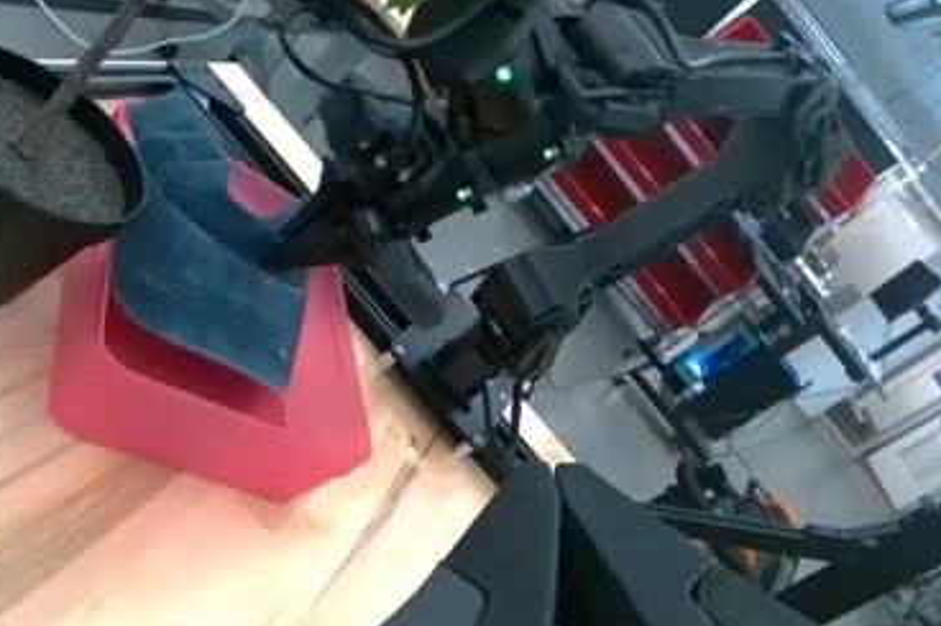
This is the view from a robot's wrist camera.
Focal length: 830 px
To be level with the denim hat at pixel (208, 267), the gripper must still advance 40.1 cm.
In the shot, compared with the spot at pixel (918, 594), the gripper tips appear higher.
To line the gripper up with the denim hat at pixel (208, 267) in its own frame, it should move 17.8 cm left and 6.2 cm down.
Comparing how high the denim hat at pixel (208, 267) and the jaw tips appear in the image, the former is higher.
